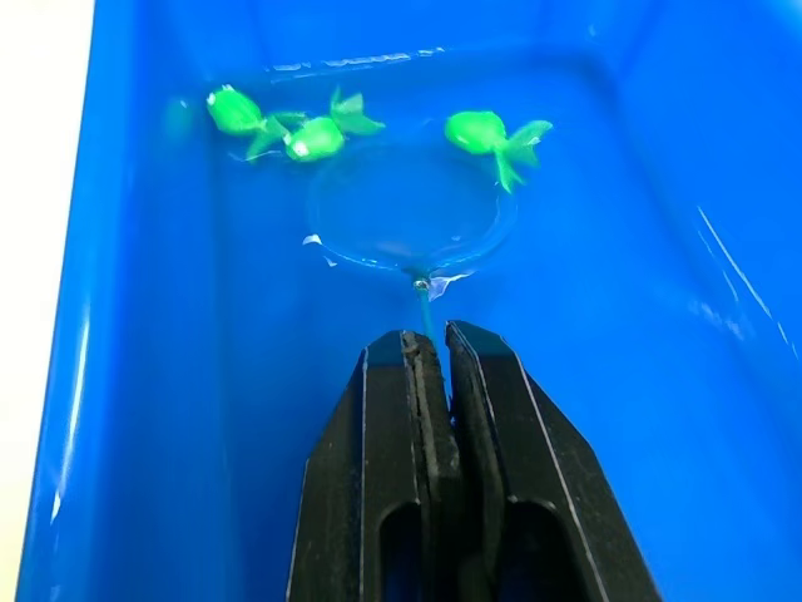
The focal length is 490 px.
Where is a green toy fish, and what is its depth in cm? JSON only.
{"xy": [238, 116], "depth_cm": 18.3}
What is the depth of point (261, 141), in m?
0.19
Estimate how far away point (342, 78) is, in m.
0.20
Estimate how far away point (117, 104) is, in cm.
10.8
